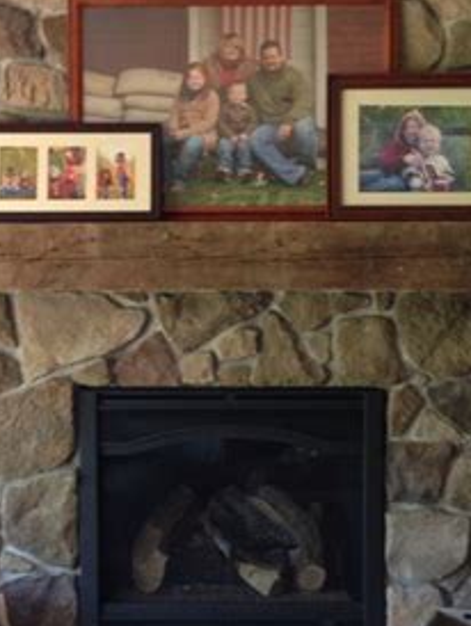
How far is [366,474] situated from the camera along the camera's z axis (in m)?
3.06

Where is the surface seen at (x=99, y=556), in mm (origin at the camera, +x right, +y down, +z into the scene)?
(-366, 656, 3096)

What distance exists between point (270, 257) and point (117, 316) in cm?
46

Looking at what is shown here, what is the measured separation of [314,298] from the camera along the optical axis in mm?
3024

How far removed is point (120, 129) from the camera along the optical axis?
2995 mm

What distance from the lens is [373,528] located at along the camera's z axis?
3.06 metres

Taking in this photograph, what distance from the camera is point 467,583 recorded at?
302 centimetres

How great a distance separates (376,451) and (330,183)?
716 millimetres

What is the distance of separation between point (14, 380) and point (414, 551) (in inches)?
45.4

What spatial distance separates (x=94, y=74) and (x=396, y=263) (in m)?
0.93

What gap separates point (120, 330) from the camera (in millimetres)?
3055

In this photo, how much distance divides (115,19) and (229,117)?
39 cm

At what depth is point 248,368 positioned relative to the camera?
9.97ft

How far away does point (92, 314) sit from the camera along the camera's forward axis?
306 cm

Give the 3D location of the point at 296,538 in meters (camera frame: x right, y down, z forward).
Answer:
(0.17, 0.63, 3.20)

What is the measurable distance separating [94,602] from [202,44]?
1.51m

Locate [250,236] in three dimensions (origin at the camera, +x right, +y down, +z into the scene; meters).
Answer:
(0.04, -0.19, 2.90)

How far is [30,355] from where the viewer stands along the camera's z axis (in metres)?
3.07
